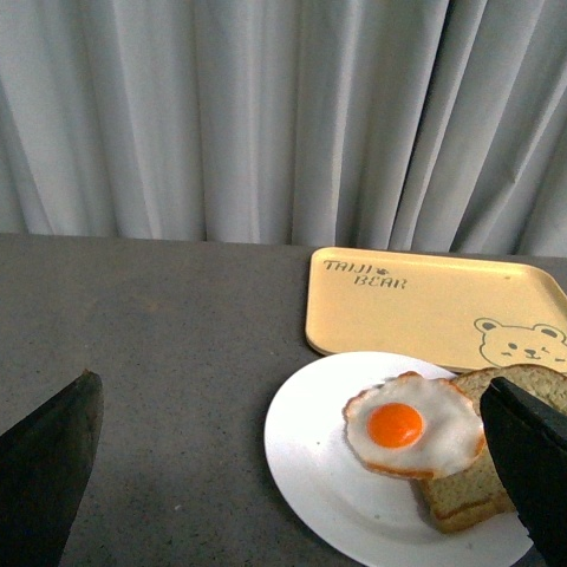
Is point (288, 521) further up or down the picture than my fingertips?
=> Down.
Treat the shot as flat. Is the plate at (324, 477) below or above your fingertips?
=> Below.
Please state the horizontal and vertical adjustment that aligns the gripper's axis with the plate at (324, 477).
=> 50 mm right, 232 mm down.
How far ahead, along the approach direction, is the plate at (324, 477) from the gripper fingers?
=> 160 mm.
